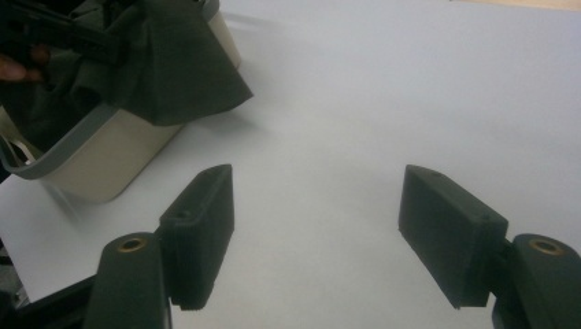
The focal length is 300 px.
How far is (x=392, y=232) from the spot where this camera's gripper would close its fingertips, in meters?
0.136

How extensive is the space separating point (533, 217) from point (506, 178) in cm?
3.1

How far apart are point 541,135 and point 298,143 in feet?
0.643

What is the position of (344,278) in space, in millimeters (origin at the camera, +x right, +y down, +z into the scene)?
(39, 83, 215)

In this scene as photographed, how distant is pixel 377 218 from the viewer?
23.1 centimetres

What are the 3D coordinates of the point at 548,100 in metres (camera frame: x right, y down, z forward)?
(0.208, -0.051, 0.238)

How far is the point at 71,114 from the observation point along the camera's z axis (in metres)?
0.281

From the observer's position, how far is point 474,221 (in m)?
0.067

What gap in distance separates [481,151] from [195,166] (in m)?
0.265

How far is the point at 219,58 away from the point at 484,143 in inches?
9.31

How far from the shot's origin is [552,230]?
19.3 cm

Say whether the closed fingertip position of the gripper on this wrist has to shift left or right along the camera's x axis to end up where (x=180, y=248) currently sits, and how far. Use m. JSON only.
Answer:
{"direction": "left", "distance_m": 0.034}

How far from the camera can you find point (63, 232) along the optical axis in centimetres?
32.6

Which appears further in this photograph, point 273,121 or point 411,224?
point 273,121

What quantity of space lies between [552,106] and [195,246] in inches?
11.49

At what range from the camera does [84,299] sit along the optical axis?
6.3 centimetres

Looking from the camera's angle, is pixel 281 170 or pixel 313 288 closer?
pixel 313 288

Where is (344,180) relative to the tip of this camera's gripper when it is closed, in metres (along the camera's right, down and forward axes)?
(0.038, 0.007, 0.143)

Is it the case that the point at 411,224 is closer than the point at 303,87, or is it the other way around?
the point at 411,224

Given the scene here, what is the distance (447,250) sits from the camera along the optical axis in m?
0.077

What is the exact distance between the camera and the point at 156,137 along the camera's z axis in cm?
33.1

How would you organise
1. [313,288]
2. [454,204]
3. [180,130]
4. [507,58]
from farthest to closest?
[180,130] > [507,58] > [313,288] > [454,204]

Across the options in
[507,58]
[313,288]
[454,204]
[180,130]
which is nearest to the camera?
[454,204]

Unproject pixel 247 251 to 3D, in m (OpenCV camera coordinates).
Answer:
(-0.036, 0.073, 0.249)

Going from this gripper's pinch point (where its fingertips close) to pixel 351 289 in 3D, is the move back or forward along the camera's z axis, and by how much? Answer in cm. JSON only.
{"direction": "forward", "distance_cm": 9.8}

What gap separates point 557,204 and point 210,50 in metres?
0.293

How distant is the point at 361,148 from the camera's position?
26.7cm
